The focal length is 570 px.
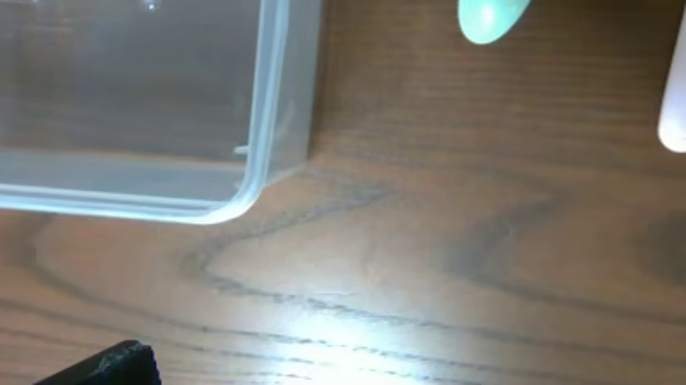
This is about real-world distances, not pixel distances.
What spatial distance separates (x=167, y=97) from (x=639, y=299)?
0.834 ft

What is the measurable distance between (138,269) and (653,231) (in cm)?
26.1

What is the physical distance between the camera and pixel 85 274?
12.47 inches

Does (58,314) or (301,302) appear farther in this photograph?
(58,314)

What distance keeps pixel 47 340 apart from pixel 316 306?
0.492 feet

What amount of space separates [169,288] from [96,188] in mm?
64

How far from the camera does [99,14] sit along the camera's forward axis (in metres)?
0.301

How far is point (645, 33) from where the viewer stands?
0.803 feet

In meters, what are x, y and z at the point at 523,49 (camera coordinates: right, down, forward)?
(0.086, -0.068, 0.258)

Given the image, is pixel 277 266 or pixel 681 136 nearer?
pixel 681 136

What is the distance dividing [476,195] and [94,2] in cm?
21.4

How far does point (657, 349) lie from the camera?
25.6cm

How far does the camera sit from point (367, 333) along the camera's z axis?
0.942 ft

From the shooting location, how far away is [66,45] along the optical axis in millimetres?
306

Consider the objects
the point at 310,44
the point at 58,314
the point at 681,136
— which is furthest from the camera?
the point at 58,314

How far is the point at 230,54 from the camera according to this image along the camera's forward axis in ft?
0.945

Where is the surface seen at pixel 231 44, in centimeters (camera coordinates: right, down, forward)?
(-5.3, -7.3, 28.7)

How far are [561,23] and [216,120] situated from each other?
175 millimetres

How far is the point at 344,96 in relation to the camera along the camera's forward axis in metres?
0.278

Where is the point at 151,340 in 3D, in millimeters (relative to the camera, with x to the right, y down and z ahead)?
(-99, 78, 312)

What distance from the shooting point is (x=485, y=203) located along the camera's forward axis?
268 mm

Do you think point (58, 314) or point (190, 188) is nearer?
point (190, 188)

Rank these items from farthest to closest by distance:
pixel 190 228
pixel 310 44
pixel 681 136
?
pixel 190 228 > pixel 310 44 > pixel 681 136
